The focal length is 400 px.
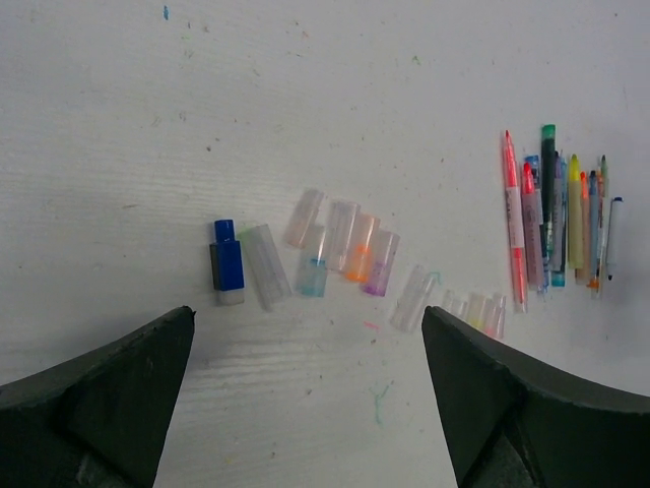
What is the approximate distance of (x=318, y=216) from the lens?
0.221m

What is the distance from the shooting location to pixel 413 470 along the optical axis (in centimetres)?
25.7

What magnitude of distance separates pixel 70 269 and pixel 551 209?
0.345 meters

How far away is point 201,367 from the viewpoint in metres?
0.187

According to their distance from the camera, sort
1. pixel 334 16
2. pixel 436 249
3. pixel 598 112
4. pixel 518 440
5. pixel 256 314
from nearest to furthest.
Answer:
1. pixel 518 440
2. pixel 256 314
3. pixel 334 16
4. pixel 436 249
5. pixel 598 112

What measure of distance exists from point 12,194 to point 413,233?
209 millimetres

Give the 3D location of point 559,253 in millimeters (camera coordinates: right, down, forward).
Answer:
(196, 5, 338)

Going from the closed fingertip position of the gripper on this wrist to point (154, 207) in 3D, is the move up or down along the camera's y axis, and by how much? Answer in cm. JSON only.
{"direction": "up", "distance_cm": 4.2}

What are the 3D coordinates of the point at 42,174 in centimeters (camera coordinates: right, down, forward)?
(-11.5, -2.9, 15.5)

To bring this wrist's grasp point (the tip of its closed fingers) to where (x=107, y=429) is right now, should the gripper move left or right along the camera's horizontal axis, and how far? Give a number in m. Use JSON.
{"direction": "left", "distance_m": 0.043}

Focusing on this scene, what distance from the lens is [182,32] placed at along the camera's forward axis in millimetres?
184

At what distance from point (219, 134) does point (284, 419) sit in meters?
0.150

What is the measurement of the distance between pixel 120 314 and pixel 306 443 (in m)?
0.119

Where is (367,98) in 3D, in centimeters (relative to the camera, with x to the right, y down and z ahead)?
(2.2, -9.1, 24.2)

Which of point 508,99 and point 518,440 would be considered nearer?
point 518,440

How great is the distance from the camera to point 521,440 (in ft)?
0.248

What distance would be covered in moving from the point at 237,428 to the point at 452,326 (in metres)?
0.131

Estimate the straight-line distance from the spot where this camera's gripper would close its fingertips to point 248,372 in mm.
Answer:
72

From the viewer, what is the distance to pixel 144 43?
0.577 ft

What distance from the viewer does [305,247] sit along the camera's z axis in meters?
0.217

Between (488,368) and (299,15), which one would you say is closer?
(488,368)

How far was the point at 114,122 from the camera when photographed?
0.169 m

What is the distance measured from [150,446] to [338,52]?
21.6 centimetres

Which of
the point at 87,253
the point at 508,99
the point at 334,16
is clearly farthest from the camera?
the point at 508,99

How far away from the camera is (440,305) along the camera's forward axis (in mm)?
271

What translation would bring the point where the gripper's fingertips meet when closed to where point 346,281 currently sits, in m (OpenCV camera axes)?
(0.017, -0.005, 0.084)

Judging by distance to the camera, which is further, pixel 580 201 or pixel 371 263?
pixel 580 201
